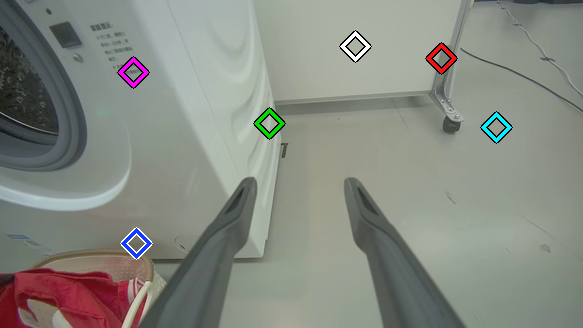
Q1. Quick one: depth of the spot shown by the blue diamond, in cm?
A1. 41.6 centimeters

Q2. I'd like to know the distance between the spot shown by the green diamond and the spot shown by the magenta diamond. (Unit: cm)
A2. 40.6 centimeters

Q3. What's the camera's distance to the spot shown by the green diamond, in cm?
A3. 59.0 centimeters

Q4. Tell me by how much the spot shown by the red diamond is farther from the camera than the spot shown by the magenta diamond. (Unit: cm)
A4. 50.0 centimeters

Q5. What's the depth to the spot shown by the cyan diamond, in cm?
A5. 69.2 centimeters

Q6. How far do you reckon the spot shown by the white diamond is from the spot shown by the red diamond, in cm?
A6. 27.6 centimeters

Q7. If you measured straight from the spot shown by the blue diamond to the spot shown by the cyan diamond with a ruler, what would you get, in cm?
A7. 102.5 centimeters

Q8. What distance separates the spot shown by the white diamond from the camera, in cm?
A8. 68.9 centimeters

